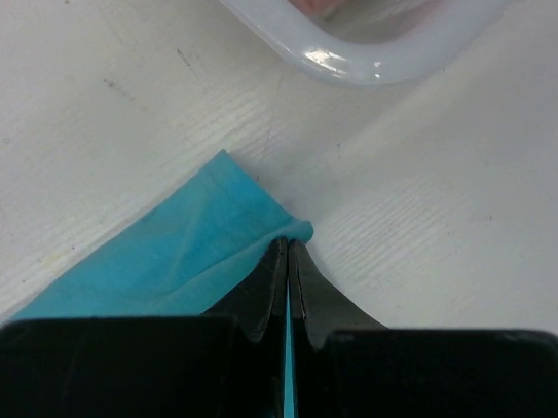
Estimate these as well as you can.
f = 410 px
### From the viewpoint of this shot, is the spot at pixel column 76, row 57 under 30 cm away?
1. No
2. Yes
2. Yes

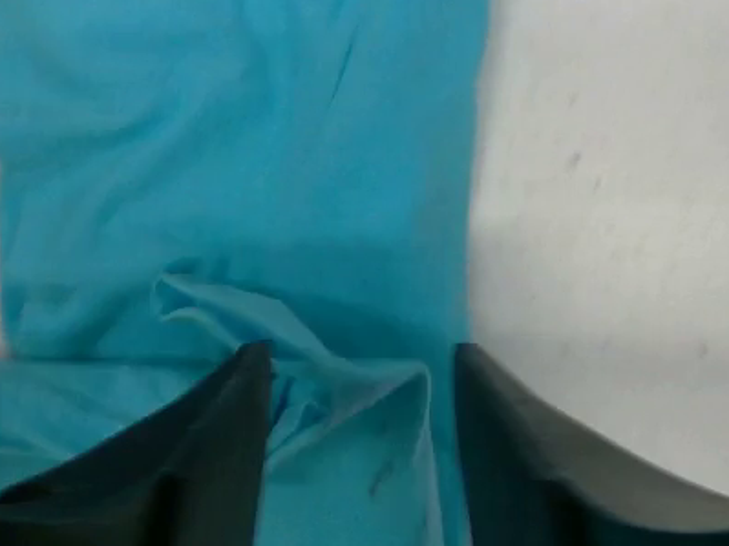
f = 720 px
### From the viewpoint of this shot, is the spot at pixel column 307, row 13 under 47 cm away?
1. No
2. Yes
2. Yes

